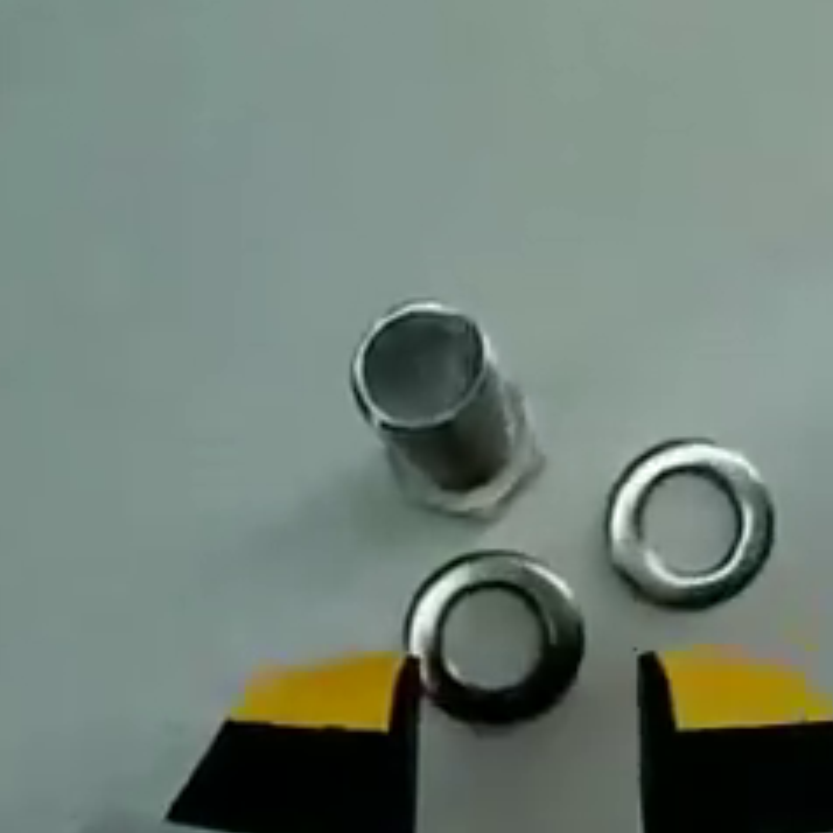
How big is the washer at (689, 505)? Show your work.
True size ≈ 3.4 cm
Opposite edges: (689, 442), (689, 607)
Size in the image = 607 - 442 = 165 px
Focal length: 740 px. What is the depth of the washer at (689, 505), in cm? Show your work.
Distance = focal length * true size / size in the image = 740 * 3.4 / 165 = 15.2 cm
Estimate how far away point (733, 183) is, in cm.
17.3
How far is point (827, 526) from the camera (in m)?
0.147
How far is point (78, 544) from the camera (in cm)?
14.7
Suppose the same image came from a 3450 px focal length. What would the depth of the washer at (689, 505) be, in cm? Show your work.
Distance = focal length * true size / size in the image = 3450 * 3.4 / 165 = 71.1 cm
